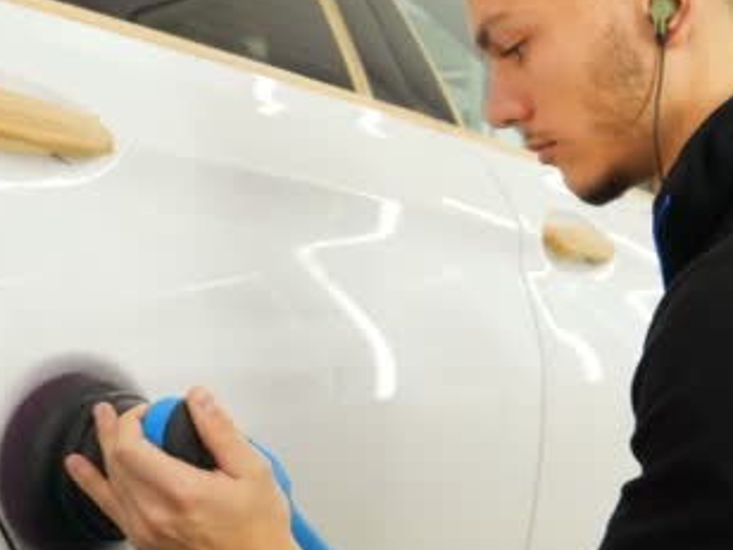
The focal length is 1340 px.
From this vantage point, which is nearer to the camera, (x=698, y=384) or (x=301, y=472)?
(x=698, y=384)

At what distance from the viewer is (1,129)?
994mm

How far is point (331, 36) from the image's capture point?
1.62m

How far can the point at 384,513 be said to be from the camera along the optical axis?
1355 millimetres

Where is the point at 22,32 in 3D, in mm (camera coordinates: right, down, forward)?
(-273, -193, 1067)

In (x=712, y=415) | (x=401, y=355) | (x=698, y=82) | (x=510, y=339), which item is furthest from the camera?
(x=510, y=339)

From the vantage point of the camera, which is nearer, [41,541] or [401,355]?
[41,541]

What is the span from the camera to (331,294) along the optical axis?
51.5 inches

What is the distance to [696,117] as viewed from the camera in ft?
3.88

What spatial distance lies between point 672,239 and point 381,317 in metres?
0.34

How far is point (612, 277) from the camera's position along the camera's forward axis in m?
2.01

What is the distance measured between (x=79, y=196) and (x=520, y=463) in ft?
2.43

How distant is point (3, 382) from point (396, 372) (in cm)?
51

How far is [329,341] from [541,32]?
0.35 metres

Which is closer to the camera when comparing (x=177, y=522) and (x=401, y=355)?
(x=177, y=522)

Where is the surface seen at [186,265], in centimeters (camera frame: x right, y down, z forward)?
(-15, -1, 113)

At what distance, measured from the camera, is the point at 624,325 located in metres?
1.98

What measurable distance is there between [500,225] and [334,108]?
35 centimetres

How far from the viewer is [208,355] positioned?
1.13 metres

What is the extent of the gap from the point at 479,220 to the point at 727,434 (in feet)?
2.68

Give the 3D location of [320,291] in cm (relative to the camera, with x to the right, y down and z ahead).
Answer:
(-4, 2, 129)

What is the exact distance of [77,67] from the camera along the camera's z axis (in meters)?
1.10

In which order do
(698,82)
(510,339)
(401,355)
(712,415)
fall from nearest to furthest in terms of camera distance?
(712,415), (698,82), (401,355), (510,339)
